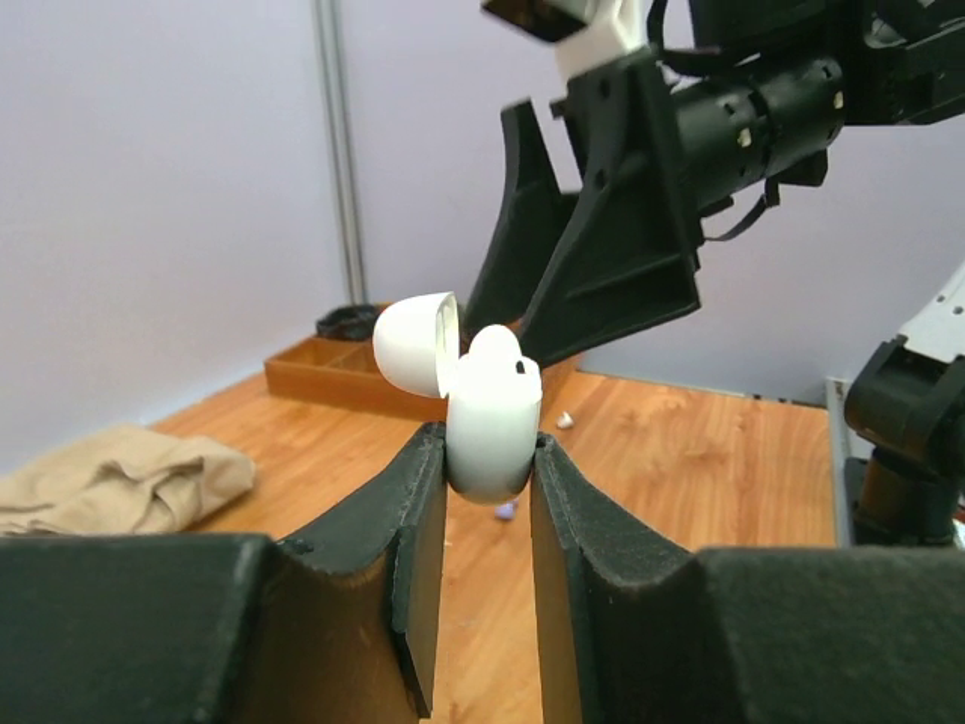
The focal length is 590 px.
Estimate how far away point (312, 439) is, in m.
0.644
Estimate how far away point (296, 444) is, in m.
0.634
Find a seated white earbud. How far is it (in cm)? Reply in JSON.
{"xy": [493, 385], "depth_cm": 12.1}
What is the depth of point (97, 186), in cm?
62.1
